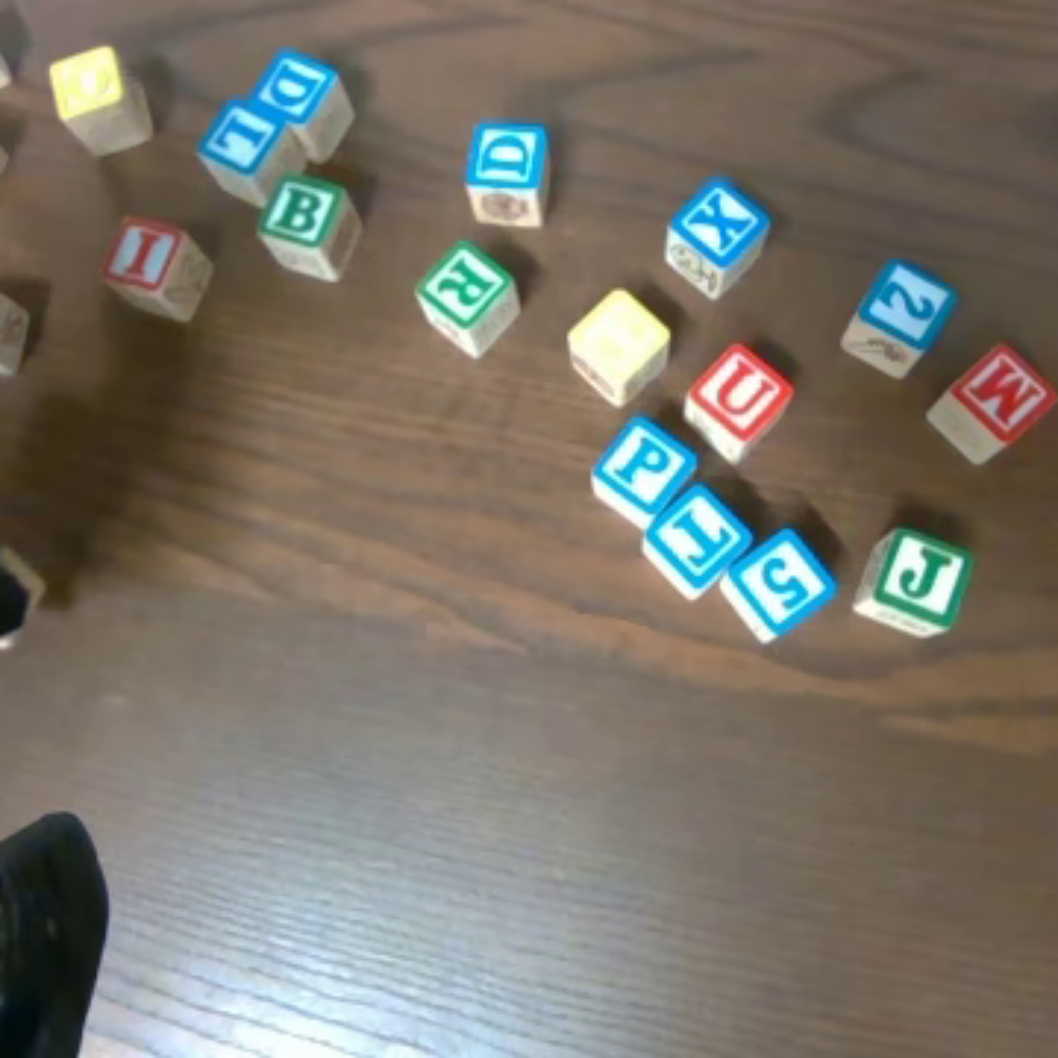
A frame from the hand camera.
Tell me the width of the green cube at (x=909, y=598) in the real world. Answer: About 1.4 inches
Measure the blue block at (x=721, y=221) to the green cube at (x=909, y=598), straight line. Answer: About 6.5 inches
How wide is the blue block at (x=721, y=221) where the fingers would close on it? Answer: About 1.2 inches
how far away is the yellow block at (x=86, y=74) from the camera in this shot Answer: About 16.5 inches
